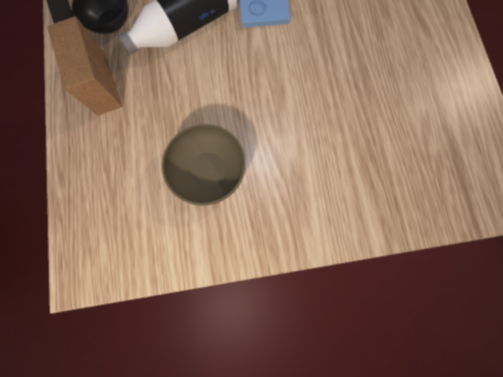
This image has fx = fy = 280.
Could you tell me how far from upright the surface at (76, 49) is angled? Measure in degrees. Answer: 90
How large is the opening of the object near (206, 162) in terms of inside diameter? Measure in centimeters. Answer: 11.3
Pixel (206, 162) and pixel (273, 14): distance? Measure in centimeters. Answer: 27.6
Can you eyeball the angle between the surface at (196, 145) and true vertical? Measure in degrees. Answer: 58
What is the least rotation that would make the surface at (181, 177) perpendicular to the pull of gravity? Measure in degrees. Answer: 32
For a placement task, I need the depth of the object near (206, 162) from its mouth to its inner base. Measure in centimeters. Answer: 3.3
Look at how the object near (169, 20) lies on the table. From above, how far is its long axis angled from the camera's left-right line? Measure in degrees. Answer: 33
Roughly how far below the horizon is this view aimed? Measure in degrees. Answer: 79
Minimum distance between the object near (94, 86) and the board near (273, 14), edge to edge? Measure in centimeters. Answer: 23.1
